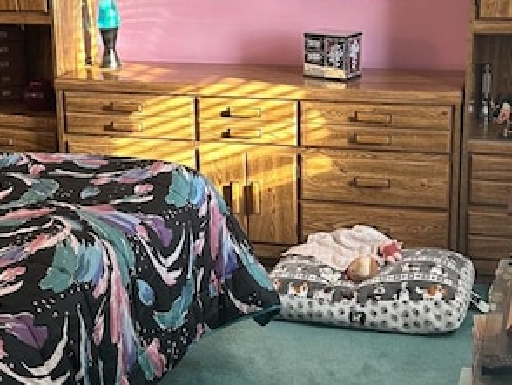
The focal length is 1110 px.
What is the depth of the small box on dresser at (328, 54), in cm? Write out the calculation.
Edges: (303, 56), (361, 56)
Physical span ≈ 23.7 cm
Span in the image = 361 − 303 = 58 px
Distance = focal length × physical span / span in the image = 1110 × 23.7 / 58 = 453.6 cm
